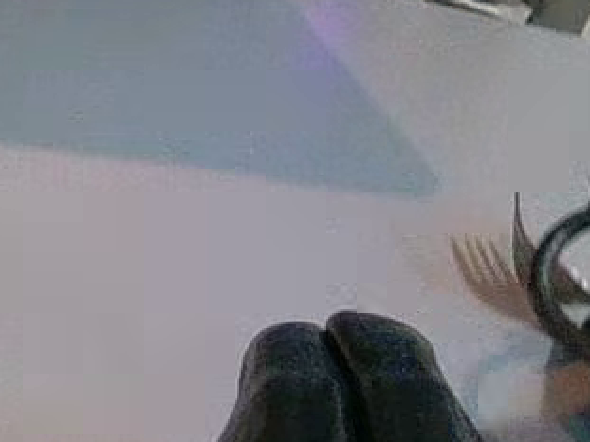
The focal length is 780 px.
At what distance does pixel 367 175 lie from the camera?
14.59 inches

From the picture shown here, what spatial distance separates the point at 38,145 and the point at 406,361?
25.9 cm

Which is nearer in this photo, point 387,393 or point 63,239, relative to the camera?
point 387,393

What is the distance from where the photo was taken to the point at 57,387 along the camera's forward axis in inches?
7.76

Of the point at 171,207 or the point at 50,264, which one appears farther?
the point at 171,207

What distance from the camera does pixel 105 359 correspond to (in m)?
0.211

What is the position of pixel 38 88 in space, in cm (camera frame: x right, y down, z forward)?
(-11.7, -6.0, 35.5)

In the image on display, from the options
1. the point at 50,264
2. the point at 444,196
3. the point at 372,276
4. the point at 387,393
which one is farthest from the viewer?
the point at 444,196

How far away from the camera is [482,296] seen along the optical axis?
0.301 metres

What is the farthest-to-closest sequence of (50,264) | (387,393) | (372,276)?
(372,276) → (50,264) → (387,393)

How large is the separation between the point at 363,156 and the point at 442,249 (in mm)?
82

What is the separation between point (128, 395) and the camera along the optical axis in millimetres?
202

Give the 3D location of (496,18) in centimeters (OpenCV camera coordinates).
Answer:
(20.0, -20.1, 79.5)

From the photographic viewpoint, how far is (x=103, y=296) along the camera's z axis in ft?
0.773

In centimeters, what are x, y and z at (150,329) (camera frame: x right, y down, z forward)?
(-4.3, 3.2, 22.8)

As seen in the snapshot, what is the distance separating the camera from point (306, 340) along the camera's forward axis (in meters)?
0.085

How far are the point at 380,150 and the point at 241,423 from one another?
1.112ft

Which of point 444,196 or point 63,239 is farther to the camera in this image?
point 444,196

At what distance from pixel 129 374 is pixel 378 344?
0.141 meters

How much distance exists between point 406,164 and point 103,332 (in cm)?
21.8

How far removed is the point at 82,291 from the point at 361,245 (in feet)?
0.388

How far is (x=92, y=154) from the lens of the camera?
0.313m

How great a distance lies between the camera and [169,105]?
37.9 cm
